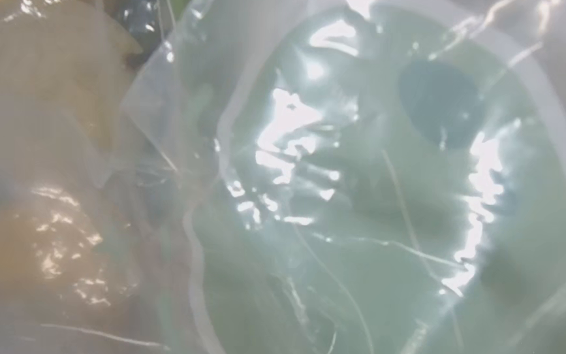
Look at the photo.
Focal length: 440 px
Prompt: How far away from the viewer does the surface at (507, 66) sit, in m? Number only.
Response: 0.07

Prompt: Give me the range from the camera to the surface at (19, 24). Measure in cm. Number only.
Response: 17

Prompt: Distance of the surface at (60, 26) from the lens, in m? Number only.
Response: 0.17

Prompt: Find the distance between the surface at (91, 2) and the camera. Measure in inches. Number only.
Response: 7

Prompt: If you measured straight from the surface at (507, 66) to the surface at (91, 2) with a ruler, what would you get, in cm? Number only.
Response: 15

